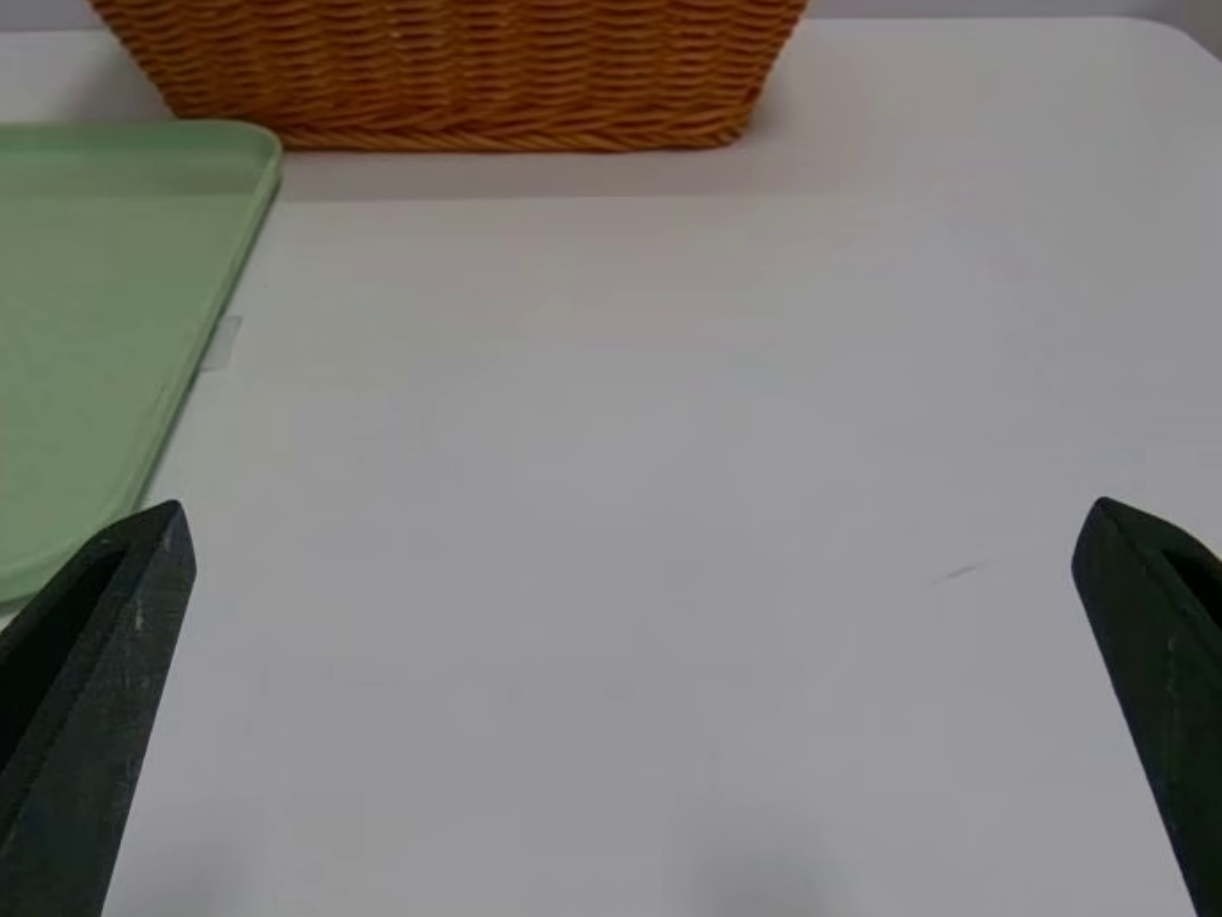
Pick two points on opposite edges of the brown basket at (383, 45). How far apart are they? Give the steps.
Physical size: about 24.1 cm
Edges: (125, 46), (781, 46)
Apparent size = 781 - 125 = 656 px
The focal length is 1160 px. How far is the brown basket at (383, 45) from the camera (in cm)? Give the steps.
Distance from the camera = focal length * physical size / apparent size = 1160 * 24.1 / 656 = 42.6 cm
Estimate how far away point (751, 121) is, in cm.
48.5
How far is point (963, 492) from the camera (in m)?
0.287
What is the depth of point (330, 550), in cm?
27.3
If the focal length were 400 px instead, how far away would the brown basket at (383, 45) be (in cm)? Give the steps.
Distance from the camera = focal length * physical size / apparent size = 400 * 24.1 / 656 = 14.7 cm
